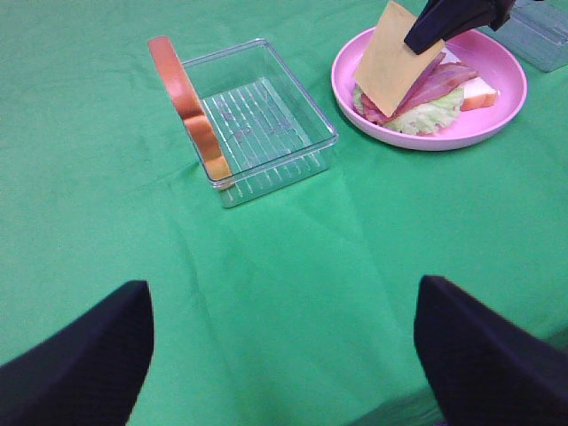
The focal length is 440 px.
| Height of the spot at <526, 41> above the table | 1.9 centimeters |
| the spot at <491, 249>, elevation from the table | 0.0 centimeters |
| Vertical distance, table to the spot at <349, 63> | 1.7 centimeters |
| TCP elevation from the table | 23.8 centimeters |
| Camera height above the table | 35.3 centimeters |
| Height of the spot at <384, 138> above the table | 1.6 centimeters |
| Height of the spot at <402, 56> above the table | 8.5 centimeters |
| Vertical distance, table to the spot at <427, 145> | 1.8 centimeters |
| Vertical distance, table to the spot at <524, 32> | 2.6 centimeters |
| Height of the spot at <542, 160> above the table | 0.0 centimeters |
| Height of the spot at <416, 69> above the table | 8.3 centimeters |
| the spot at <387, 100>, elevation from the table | 4.4 centimeters |
